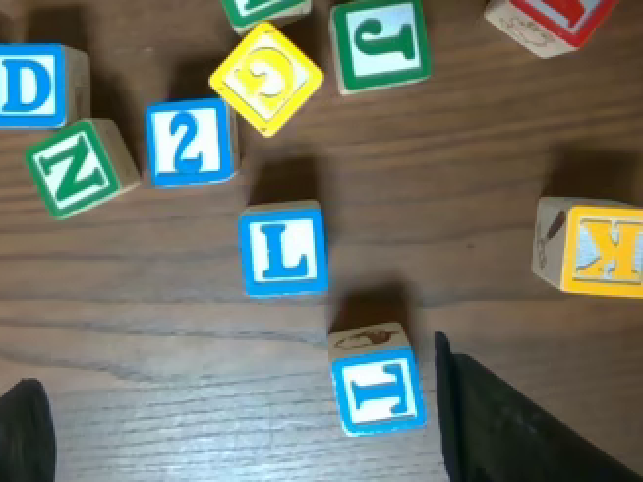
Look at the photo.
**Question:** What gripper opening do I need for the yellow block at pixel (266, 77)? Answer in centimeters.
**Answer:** 3.0

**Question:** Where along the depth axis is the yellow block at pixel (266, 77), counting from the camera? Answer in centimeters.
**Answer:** 22.3

